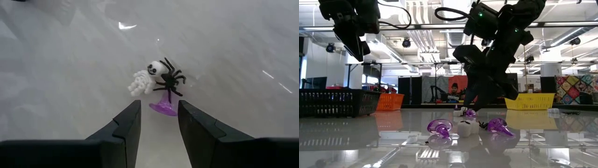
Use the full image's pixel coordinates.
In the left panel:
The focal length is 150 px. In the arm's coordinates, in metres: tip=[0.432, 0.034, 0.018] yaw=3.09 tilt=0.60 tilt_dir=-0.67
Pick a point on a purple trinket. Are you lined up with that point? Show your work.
Purple trinket: at (164, 104)
Going straight down, the gripper lands at: (169, 107)
Error right in the picture ≈ -0.004 m
Error up in the picture ≈ 0.002 m
Picture right, in the arm's axes = (cos(yaw), sin(yaw)) = (cos(3.09), sin(3.09)) = (-0.999, 0.052)
Picture up, in the arm's axes = (-sin(yaw), cos(yaw)) = (-0.052, -0.999)
Move = error right × picture right + error up × picture up = -0.004 × (-0.999, 0.052) + 0.002 × (-0.052, -0.999) = (0.004, -0.002) m
Target = tip + move = (0.432, 0.034) + (0.004, -0.002) = (0.436, 0.032) m
Length of the move = √(0.004² + (-0.002)²) = 0.004 m
Lined up (within 0.02 m)? 0.004 < 0.02, so yes
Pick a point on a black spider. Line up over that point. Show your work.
Black spider: at (169, 80)
Going straight down, the gripper lands at: (169, 107)
Error right in the picture ≈ 0.000 m
Error up in the picture ≈ 0.021 m
Picture right, in the arm's axes = (cos(yaw), sin(yaw)) = (cos(3.09), sin(3.09)) = (-0.999, 0.052)
Picture up, in the arm's axes = (-sin(yaw), cos(yaw)) = (-0.052, -0.999)
Move = error right × picture right + error up × picture up = 0.000 × (-0.999, 0.052) + 0.021 × (-0.052, -0.999) = (-0.001, -0.021) m
Target = tip + move = (0.432, 0.034) + (-0.001, -0.021) = (0.431, 0.013) m
Length of the move = √((-0.001)² + (-0.021)²) = 0.021 m
Lined up before moving (within 0.02 m)? 0.021 ≥ 0.02, so no
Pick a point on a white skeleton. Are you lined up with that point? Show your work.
White skeleton: at (146, 80)
Going straight down, the gripper lands at: (169, 107)
Error right in the picture ≈ -0.017 m
Error up in the picture ≈ 0.021 m
Picture right, in the arm's axes = (cos(yaw), sin(yaw)) = (cos(3.09), sin(3.09)) = (-0.999, 0.052)
Picture up, in the arm's axes = (-sin(yaw), cos(yaw)) = (-0.052, -0.999)
Move = error right × picture right + error up × picture up = -0.017 × (-0.999, 0.052) + 0.021 × (-0.052, -0.999) = (0.016, -0.022) m
Target = tip + move = (0.432, 0.034) + (0.016, -0.022) = (0.448, 0.012) m
Length of the move = √(0.016² + (-0.022)²) = 0.027 m
Lined up (within 0.02 m)? 0.027 ≥ 0.02, so no
